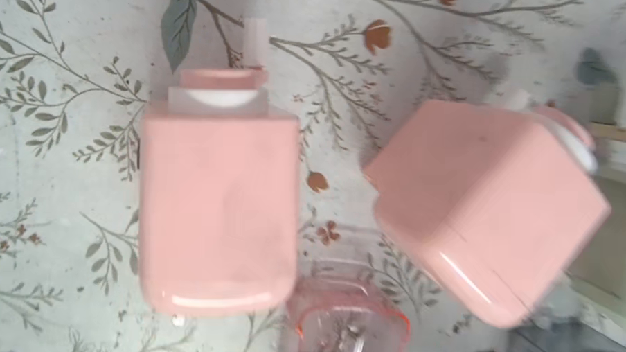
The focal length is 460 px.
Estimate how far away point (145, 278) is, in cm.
14.5
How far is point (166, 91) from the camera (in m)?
0.211
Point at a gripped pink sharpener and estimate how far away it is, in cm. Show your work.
Location: (217, 242)
Endpoints: (141, 190), (297, 192)
Span in pixels = sqrt((297 - 141)**2 + (192 - 190)**2) = 156 px
True span ~ 4.8 cm
Depth = focal length * true span / span in pixels = 460 * 4.8 / 156 = 14.2 cm
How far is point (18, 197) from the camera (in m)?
0.207
